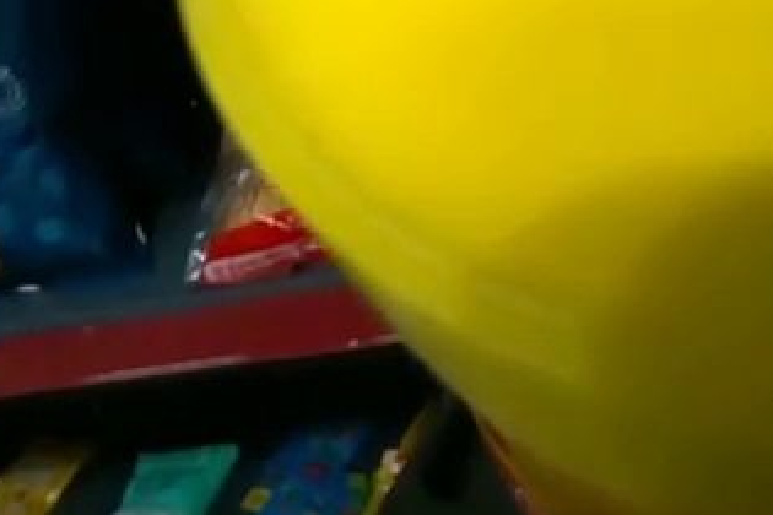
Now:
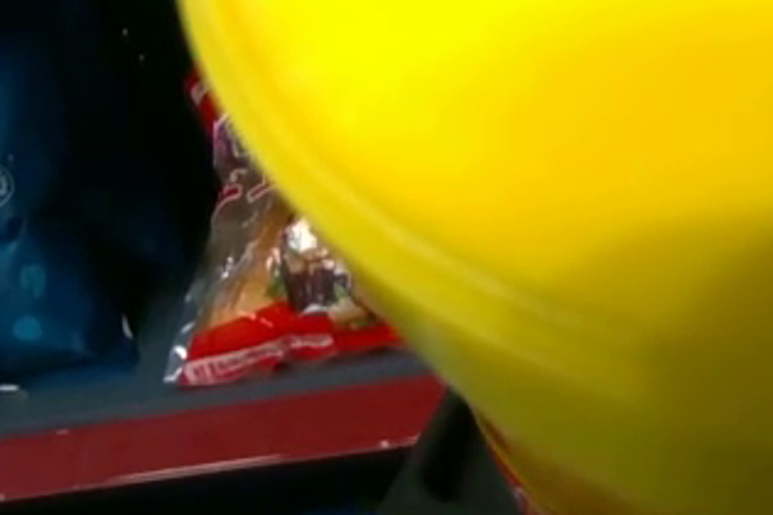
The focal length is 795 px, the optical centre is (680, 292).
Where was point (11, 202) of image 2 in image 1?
[25, 108]
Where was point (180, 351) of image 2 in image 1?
[198, 254]
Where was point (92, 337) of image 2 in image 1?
[109, 240]
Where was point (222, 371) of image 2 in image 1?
[240, 270]
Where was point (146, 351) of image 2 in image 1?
[160, 256]
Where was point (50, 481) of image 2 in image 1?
[77, 373]
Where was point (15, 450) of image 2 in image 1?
[43, 343]
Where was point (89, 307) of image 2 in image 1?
[103, 213]
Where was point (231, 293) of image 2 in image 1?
[248, 197]
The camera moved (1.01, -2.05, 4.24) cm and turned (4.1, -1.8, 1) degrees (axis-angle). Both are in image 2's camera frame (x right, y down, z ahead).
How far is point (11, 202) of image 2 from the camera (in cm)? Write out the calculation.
Match in image 1: (25, 108)
Lens distortion: too large to triangulate
Depth ≈ 55.4 cm
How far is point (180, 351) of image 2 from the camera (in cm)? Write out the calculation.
Match in image 1: (198, 254)
Lens distortion: too large to triangulate
Depth ≈ 52.8 cm
